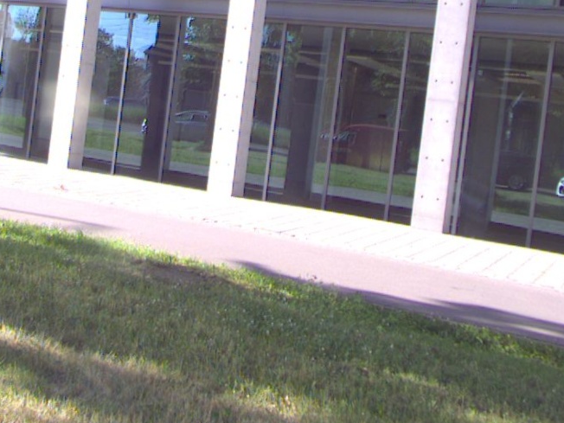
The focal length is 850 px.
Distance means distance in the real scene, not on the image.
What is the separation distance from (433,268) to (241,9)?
6.59m

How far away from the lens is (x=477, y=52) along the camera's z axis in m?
15.7

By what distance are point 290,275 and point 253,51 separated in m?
7.19

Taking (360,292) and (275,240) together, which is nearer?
(360,292)

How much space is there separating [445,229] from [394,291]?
5.43 m

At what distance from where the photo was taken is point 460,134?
15.8 metres

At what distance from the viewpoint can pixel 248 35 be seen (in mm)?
15226

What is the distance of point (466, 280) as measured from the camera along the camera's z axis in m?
10.3

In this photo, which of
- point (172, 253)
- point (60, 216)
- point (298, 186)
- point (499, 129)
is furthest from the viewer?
point (298, 186)

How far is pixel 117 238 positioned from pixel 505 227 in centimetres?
972

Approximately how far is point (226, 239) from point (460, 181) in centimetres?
640

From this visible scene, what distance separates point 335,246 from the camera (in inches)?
448

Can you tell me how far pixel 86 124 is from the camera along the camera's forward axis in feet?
56.7

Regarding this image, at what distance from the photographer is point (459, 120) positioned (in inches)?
553

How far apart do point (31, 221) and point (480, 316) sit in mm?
5334

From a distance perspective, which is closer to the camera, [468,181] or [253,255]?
[253,255]

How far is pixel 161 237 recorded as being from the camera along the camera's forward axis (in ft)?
34.3

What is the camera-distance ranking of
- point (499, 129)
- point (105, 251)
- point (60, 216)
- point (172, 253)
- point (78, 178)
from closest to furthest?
point (105, 251) → point (172, 253) → point (60, 216) → point (78, 178) → point (499, 129)

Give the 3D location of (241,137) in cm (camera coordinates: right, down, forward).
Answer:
(-75, -128, 1554)

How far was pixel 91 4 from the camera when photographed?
54.9 feet

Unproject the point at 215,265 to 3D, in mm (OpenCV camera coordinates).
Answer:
(-695, 524, 8817)

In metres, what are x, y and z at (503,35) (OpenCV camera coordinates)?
(3.85, -3.02, 15.46)

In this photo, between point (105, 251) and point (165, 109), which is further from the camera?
point (165, 109)
